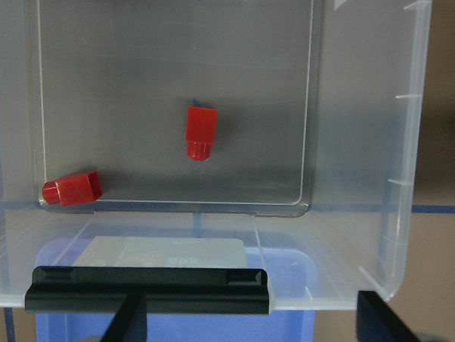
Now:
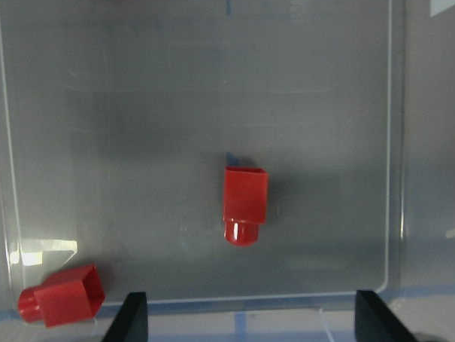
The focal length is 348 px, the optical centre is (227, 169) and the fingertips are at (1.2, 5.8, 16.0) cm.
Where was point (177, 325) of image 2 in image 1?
[152, 217]
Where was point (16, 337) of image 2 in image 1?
[37, 218]
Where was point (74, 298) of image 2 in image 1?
[82, 186]
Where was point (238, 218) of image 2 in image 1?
[195, 140]
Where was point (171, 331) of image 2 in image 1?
[147, 220]
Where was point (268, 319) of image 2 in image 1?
[216, 219]
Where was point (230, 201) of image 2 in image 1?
[191, 128]
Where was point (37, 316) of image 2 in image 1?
[56, 200]
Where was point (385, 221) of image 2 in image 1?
[302, 155]
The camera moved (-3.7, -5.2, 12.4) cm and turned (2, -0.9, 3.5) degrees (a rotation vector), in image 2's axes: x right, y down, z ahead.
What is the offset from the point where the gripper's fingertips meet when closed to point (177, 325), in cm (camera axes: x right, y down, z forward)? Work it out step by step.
In image 1: (152, 217)
Lens distortion: small
Without the rotation = (152, 217) rotated by (-2, 0.9, -3.5) degrees = (161, 234)
Shift in y = 234 - 325 = -91 px
Pixels from centre = 234 - 169 = 65 px
Depth = (focal length * move down - pixels from centre * move ahead) / shift = (348 * (-5.2) - 65 * 12.4) / (-91) = (-1809.6 - 806) / (-91) = -2615.6 / (-91) = 28.7 cm
Right of the camera = (x - centre x) * depth / focal length = (177 - 227) * 28.7 / 348 = -4.1 cm
Down from the camera = (y - centre y) * depth / focal length = (325 - 169) * 28.7 / 348 = 12.9 cm
Offset = (right, down, depth) - fingertips = (-4.1, 12.9, 28.7) - (1.2, 5.8, 16.0) = (-5.3, 7.1, 12.7) cm
Would the fingertips close on that exact spot? no
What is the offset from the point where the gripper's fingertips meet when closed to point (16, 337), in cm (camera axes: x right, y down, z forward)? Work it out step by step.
In image 1: (37, 218)
Lens distortion: small
Without the rotation = (37, 218) rotated by (-2, 0.9, -3.5) degrees = (47, 241)
Shift in y = 241 - 337 = -96 px
Pixels from centre = 241 - 169 = 72 px
Depth = (focal length * move down - pixels from centre * move ahead) / shift = (348 * (-5.2) - 72 * 12.4) / (-96) = (-1809.6 - 892.8) / (-96) = -2702.4 / (-96) = 28.2 cm
Right of the camera ≈ -17.3 cm
Down from the camera ≈ 13.6 cm
Offset = (right, down, depth) - fingertips = (-17.3, 13.6, 28.2) - (1.2, 5.8, 16.0) = (-18.5, 7.8, 12.2) cm
Would the fingertips close on that exact spot? no
